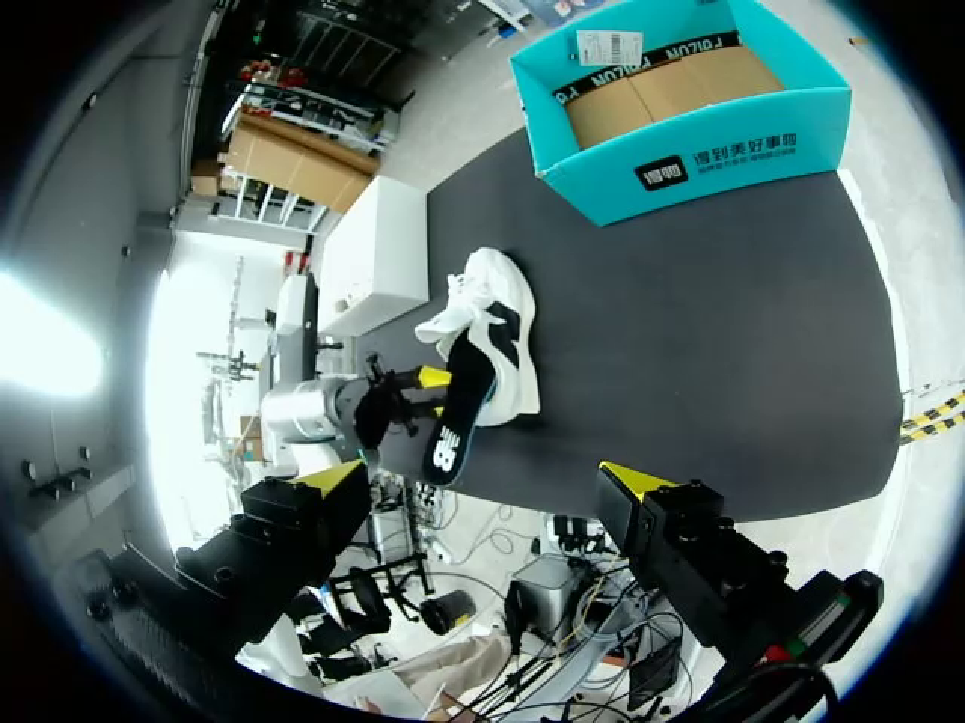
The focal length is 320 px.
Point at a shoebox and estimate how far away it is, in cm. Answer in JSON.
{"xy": [685, 139], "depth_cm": 21.3}
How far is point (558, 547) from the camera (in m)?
1.089
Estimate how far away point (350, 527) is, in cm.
9.3
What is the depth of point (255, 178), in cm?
257.6
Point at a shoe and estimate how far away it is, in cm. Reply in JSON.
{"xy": [490, 305], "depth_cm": 46.9}
